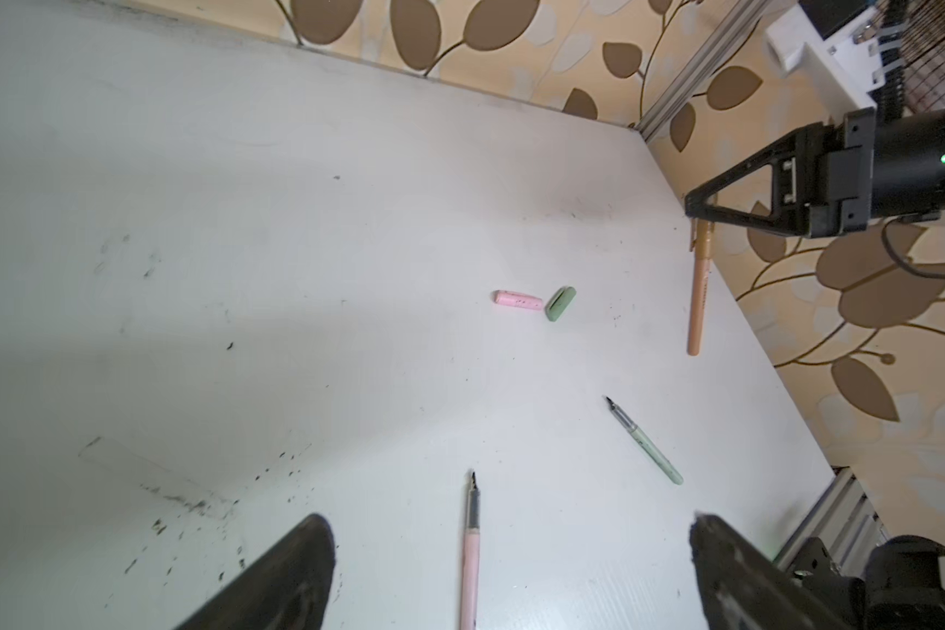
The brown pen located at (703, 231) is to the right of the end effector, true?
yep
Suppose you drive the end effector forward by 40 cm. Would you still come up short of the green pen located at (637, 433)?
nope
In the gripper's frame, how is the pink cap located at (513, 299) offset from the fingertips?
right: 0.1 in, down: 2.7 in and forward: 12.4 in
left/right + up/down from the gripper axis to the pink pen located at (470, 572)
left: 1.3 in and down: 7.5 in
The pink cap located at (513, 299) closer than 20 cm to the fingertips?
nope
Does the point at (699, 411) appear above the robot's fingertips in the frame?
yep
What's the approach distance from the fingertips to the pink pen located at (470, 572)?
4.3 in
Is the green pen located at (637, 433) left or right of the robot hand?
right
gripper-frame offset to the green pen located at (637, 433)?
right: 5.6 in, down: 7.8 in and forward: 10.1 in
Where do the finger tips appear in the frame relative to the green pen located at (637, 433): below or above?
below
